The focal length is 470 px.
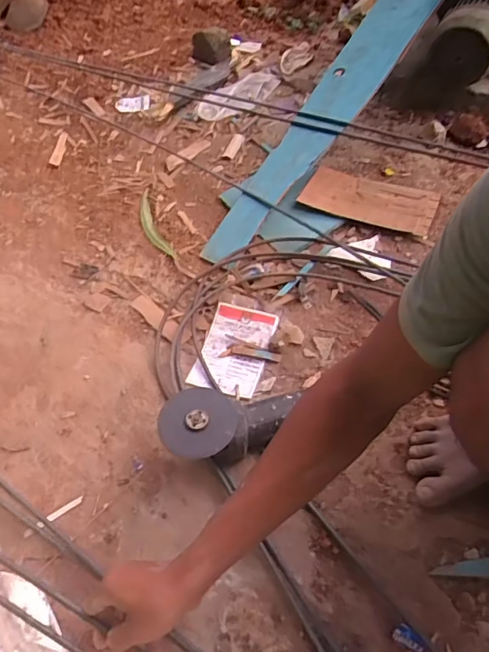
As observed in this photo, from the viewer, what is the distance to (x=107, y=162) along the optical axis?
1.112m

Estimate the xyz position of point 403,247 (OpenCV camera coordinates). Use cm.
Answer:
(30.1, -14.9, 88.2)

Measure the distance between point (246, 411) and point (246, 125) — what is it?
79.8 cm

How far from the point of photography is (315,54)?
1.371 m

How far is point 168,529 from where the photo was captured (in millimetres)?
625

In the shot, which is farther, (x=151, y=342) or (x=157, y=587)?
(x=151, y=342)

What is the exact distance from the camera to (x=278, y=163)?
3.109 ft

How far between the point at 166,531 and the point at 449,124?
3.419 feet

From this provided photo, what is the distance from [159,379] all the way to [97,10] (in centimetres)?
141.1

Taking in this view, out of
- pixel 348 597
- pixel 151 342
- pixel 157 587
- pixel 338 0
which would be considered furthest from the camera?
pixel 338 0

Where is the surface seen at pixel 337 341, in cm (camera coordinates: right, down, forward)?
(15.7, 2.6, 78.4)

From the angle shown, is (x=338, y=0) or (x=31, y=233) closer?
(x=31, y=233)

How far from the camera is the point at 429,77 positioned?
1.044 meters

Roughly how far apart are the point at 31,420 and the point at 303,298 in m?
0.492

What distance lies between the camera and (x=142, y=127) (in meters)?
1.194

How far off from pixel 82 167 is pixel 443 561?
42.12 inches

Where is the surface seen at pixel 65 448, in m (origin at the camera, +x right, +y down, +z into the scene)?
(-0.272, 0.187, 0.708)

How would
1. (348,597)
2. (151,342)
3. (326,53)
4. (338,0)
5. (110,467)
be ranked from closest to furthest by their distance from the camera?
1. (348,597)
2. (110,467)
3. (151,342)
4. (326,53)
5. (338,0)

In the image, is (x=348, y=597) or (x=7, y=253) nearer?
(x=348, y=597)

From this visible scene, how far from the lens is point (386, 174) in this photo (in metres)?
1.014

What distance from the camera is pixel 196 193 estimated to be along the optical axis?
3.337 feet

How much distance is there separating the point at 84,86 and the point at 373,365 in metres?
1.245

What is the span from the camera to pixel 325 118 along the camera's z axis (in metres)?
0.985
